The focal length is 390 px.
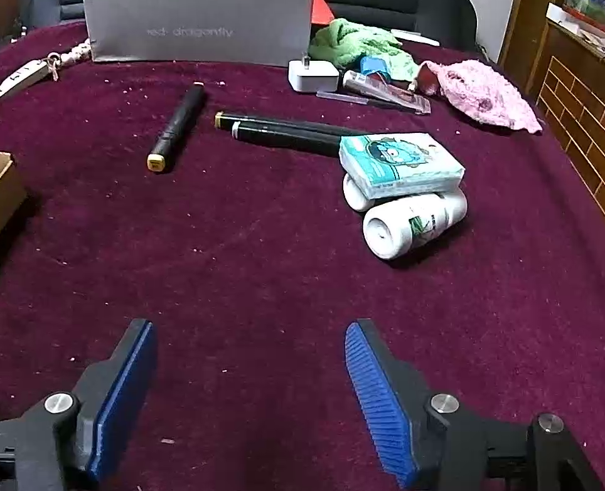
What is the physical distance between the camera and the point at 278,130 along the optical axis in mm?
307

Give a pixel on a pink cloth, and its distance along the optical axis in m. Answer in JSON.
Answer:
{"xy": [482, 95], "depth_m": 0.383}

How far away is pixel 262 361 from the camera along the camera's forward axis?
188mm

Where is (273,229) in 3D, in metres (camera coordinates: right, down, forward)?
(-0.019, -0.010, 0.250)

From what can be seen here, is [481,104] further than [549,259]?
Yes

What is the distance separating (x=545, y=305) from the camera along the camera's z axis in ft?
0.763

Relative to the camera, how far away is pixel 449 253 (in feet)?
0.836

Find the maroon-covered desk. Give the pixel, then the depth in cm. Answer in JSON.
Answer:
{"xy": [269, 271], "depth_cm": 22.8}

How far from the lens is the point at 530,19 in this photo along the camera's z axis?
113.0cm

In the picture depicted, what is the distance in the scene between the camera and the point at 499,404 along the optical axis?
0.599ft

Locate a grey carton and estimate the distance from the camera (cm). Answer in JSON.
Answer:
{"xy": [201, 19], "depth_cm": 37.6}

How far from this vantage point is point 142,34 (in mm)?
388

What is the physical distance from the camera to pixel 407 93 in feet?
1.333

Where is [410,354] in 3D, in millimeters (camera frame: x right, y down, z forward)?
(60, 59, 200)

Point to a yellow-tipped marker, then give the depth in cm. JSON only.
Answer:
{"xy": [177, 126], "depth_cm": 29.9}

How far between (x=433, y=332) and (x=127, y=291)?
0.177 metres

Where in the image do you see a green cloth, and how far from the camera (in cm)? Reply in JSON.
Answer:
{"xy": [358, 46], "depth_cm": 45.7}

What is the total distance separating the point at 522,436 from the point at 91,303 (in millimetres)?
210

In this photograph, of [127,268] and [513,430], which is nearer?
[513,430]

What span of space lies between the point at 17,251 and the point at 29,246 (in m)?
0.010

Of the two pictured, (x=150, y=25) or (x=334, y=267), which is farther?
(x=150, y=25)

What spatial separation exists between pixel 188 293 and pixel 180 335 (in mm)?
27

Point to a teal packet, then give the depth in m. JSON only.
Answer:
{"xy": [401, 167], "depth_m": 0.235}
